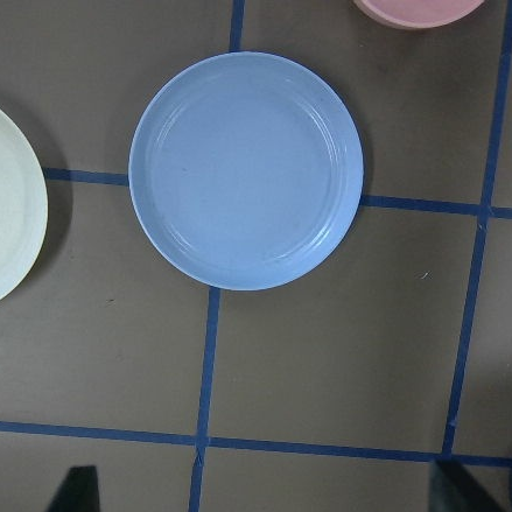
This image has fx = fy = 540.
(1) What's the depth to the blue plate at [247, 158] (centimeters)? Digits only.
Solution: 48.2
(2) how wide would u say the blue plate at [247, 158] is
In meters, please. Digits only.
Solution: 0.202
